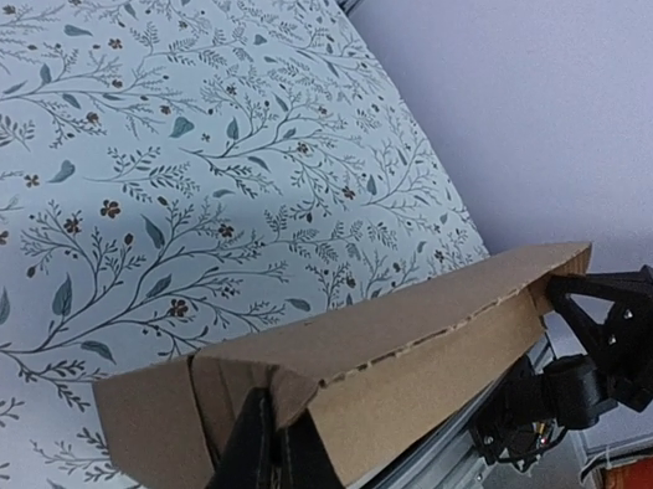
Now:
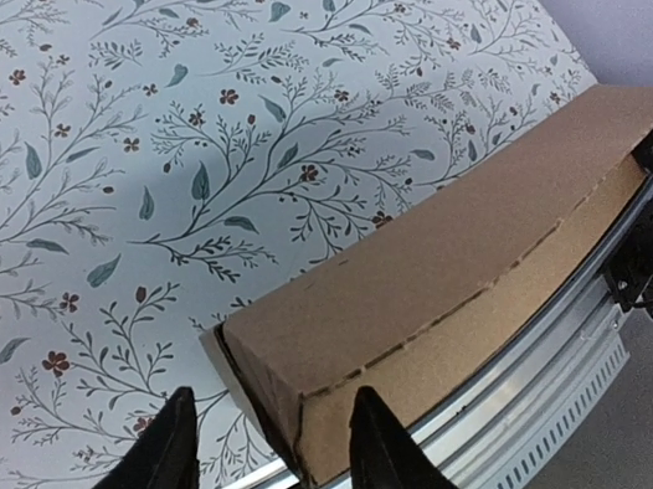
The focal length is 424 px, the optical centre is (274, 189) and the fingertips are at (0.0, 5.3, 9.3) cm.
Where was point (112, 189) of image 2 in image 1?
out of view
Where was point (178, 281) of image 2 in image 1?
[23, 398]
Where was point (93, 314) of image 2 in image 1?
out of view
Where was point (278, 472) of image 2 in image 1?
out of view
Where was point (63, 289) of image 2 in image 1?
out of view
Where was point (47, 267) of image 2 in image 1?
out of view
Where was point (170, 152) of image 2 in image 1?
[38, 255]
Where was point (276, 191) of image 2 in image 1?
[140, 322]
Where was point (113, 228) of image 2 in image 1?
out of view
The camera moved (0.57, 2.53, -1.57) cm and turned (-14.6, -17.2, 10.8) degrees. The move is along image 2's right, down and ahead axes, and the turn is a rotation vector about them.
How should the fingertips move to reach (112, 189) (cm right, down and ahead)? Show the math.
In image 1: out of view, so can't triangulate
Estimated depth ≈ 31.1 cm
Right of the camera ≈ -12.5 cm
Down from the camera ≈ 0.0 cm
Offset = (right, down, depth) − fingertips = (-12.5, 0.0, 31.1) − (0.0, 5.3, 9.3) = (-12.5, -5.3, 21.8) cm
Between the fingers? no
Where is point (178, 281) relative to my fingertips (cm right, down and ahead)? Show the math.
In image 1: (23, 398)
Lens distortion: too large to triangulate
Estimated depth ≈ 29.7 cm
Right of the camera ≈ -6.9 cm
Down from the camera ≈ 6.7 cm
Offset = (right, down, depth) − fingertips = (-6.9, 6.7, 29.7) − (0.0, 5.3, 9.3) = (-6.9, 1.4, 20.4) cm
Between the fingers? no
